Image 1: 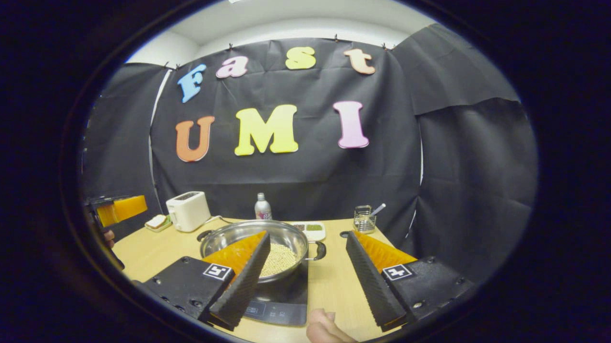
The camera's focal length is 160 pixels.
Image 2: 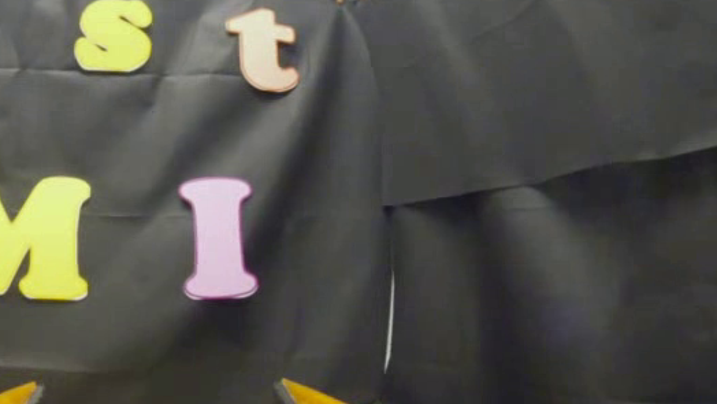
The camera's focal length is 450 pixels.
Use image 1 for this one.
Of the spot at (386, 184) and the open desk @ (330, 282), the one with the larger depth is the spot at (386, 184).
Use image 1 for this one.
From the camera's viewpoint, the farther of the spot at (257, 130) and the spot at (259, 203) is the spot at (257, 130).
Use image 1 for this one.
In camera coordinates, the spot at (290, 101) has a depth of 796 mm.
